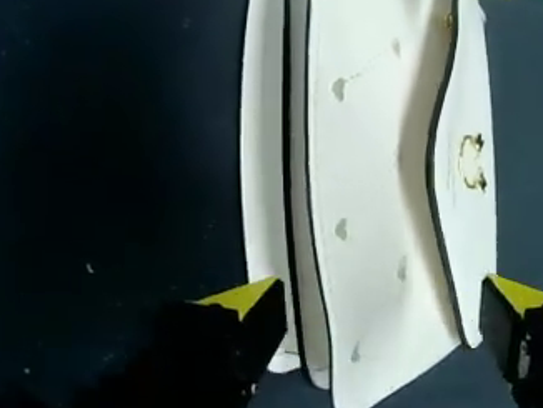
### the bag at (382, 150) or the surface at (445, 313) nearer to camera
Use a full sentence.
Comparing how far the bag at (382, 150) and the surface at (445, 313) are from the camera, the nearer is the bag at (382, 150).

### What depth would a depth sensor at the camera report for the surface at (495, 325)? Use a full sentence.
The distance from the camera to the surface at (495, 325) comes out to 8 centimetres.

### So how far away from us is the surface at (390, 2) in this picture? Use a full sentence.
In camera coordinates, the surface at (390, 2) has a depth of 12 centimetres.

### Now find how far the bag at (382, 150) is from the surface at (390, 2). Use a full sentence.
A string stretched from the surface at (390, 2) to the bag at (382, 150) would measure 6 centimetres.

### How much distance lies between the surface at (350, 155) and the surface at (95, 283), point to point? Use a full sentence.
The surface at (350, 155) and the surface at (95, 283) sit about 12 centimetres from each other.

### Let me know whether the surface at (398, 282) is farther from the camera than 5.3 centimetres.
Yes.

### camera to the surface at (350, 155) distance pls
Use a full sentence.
The distance between the lens and the surface at (350, 155) is 12 centimetres.

